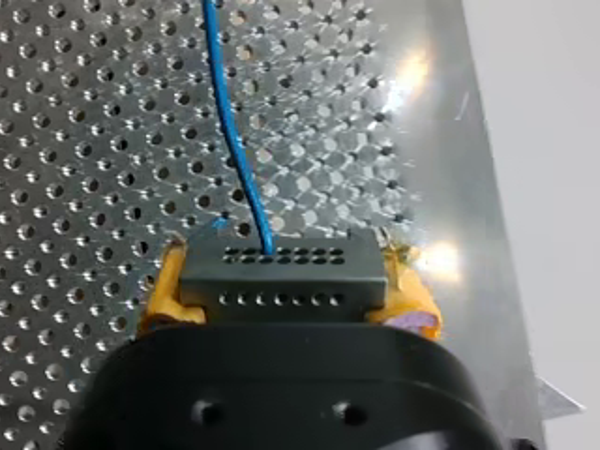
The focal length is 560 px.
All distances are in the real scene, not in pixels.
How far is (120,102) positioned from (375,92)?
0.15 m

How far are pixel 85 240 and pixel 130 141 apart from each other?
0.06 metres

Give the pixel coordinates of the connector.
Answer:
(280, 282)

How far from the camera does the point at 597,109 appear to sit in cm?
34.8

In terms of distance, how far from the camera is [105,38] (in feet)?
1.05

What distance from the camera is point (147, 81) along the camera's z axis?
0.32 m

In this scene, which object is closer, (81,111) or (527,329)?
(81,111)

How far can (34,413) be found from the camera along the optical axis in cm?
31.2

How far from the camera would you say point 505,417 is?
0.33 meters

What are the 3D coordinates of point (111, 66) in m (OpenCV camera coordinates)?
(-0.107, -0.090, 0.319)

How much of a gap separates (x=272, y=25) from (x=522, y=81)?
0.15m

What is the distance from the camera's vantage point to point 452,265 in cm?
33.4

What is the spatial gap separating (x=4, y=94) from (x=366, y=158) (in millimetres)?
211

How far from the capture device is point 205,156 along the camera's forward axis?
0.32 m

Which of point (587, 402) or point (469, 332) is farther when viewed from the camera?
point (587, 402)

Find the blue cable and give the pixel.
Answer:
(233, 141)

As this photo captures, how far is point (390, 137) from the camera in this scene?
33.2 centimetres

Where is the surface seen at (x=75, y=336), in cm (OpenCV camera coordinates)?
(-12.7, 6.3, 31.4)
